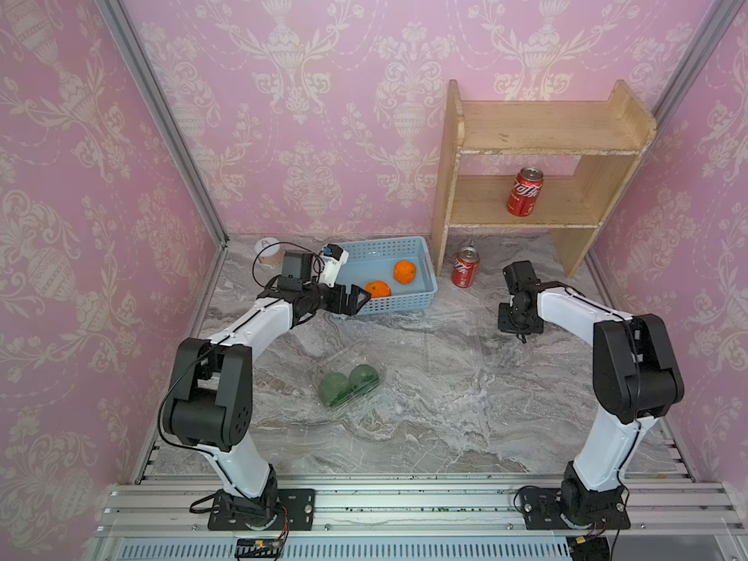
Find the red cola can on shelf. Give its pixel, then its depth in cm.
(522, 202), 95.0 cm
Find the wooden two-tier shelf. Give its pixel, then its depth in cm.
(575, 208), 99.8 cm
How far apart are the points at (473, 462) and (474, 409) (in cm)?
11.4
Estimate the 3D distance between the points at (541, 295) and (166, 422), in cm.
62.3
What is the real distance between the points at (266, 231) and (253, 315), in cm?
70.1
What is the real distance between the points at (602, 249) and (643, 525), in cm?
76.2
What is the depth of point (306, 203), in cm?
116.6
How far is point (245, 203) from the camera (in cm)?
116.6
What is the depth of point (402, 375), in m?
0.934
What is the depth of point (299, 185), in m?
1.120
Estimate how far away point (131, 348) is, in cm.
84.1
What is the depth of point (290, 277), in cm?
74.5
